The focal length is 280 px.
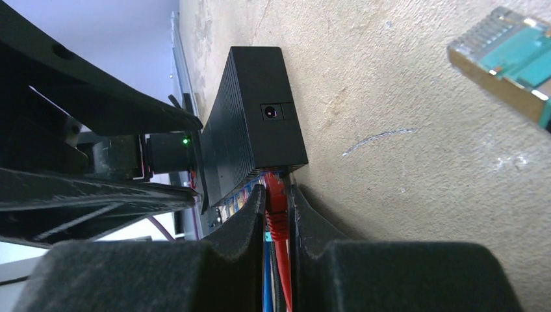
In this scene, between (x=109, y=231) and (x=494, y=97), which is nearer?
(x=494, y=97)

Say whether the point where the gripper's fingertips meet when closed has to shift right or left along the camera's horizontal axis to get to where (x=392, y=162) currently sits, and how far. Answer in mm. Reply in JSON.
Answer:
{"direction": "right", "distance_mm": 38}

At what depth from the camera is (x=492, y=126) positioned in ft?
0.206

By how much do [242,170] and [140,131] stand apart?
8.4cm

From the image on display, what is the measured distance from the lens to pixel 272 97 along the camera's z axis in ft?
0.465

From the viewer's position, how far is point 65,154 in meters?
0.171

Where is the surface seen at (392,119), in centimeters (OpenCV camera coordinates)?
(3.5, -1.3, 8.9)

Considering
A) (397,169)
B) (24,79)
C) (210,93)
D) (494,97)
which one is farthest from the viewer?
(210,93)

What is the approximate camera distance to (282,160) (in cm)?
13.4

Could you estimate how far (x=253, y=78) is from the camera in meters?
0.142

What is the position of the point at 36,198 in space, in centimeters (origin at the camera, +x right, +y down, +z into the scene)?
(-10.4, 1.6, 11.8)

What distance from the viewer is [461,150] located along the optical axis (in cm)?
7.0

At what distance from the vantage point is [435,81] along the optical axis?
7.4cm

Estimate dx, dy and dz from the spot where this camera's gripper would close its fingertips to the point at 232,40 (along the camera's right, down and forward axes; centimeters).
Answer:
(-3.8, -12.5, 8.5)

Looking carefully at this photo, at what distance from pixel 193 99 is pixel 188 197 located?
12.66 inches

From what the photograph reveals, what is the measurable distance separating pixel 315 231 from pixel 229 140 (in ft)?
0.319

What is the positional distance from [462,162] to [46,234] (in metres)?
0.186

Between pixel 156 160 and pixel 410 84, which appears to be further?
pixel 156 160

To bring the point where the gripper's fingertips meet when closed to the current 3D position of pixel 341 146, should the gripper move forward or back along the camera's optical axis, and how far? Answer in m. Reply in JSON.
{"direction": "back", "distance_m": 0.034}

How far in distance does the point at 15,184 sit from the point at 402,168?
0.149 metres

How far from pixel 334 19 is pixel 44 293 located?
11.5cm

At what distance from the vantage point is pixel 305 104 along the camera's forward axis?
13.7cm

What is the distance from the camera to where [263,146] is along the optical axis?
13.3 cm

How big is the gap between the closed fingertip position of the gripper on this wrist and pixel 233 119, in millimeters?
54

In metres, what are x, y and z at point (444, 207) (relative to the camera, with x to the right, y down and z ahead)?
(0.044, 0.013, 0.075)

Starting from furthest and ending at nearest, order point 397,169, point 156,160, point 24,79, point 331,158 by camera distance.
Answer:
point 156,160 → point 24,79 → point 331,158 → point 397,169

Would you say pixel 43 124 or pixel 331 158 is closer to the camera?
pixel 331 158
